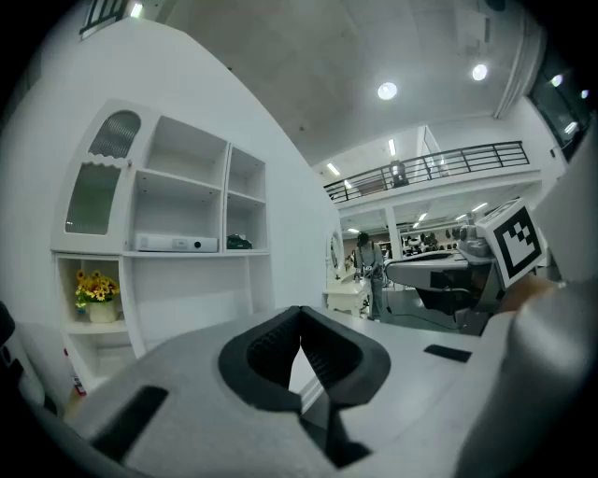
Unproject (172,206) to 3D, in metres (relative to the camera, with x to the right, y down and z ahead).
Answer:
(-0.689, -0.172, 0.604)

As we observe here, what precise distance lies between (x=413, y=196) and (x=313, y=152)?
11.161 feet

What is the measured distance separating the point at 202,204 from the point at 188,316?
2.127 ft

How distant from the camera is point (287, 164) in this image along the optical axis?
5.127 feet

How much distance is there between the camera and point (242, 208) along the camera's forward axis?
89.7 cm

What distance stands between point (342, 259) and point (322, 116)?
418.3 cm

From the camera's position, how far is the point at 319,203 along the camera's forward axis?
6.820 feet

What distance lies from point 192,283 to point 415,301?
3902 millimetres

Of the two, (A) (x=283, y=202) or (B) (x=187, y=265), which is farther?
(A) (x=283, y=202)

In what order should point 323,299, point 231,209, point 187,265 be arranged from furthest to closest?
point 323,299 > point 231,209 > point 187,265

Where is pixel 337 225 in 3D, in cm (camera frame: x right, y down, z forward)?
(72.2, -24.4, 259.1)

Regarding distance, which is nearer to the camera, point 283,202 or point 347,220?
point 283,202

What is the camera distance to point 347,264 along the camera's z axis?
2.404 m

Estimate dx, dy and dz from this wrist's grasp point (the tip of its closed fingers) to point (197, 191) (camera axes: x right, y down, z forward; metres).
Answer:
(-0.515, -0.286, 0.486)

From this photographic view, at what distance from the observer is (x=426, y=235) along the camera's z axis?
11.154 feet

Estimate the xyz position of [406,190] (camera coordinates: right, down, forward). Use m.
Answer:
(2.961, -1.312, 3.228)

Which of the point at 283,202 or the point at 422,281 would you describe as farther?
the point at 283,202

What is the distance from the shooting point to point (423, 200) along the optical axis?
3017 mm

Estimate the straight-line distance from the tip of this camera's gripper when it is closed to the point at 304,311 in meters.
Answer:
0.015

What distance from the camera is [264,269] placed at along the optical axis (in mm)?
853

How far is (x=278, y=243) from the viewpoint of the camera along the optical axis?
4.087 ft

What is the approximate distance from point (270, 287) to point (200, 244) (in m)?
0.470

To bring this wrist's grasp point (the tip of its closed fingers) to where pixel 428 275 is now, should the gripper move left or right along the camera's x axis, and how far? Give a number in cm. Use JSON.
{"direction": "right", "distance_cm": 13.3}

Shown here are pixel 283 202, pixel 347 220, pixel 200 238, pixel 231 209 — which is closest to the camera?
pixel 200 238

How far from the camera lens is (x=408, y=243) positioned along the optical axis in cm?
338.7

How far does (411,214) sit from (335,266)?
12.854 feet

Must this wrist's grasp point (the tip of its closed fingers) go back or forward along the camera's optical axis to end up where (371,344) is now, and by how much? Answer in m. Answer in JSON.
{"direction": "back", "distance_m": 0.056}
